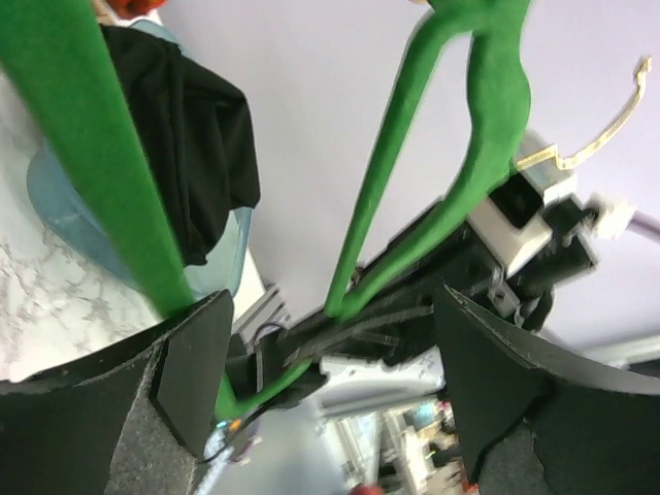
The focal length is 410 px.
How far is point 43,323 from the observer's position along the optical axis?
13.24 inches

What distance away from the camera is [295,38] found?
71.3cm

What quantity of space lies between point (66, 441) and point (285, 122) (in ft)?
2.428

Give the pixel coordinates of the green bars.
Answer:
[104,175]

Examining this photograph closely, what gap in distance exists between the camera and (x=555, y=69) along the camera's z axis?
23.77 inches

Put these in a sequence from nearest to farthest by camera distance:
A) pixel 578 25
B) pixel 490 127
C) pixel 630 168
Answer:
1. pixel 490 127
2. pixel 578 25
3. pixel 630 168

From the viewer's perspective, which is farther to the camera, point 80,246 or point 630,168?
point 630,168

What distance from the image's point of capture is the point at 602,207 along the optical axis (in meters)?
0.218

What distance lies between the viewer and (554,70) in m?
0.604

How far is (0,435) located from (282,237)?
0.754m

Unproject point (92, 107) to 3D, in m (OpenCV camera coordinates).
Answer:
(-0.046, -0.027, 0.076)

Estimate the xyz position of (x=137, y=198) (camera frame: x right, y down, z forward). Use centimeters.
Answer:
(-4.6, -1.2, 9.2)

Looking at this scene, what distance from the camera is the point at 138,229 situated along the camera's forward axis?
0.320 feet

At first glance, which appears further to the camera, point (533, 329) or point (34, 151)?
point (34, 151)

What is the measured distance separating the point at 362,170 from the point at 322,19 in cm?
27.1

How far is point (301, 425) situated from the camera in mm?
743

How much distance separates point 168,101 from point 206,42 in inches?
15.92

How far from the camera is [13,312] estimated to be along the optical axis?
31.6 cm
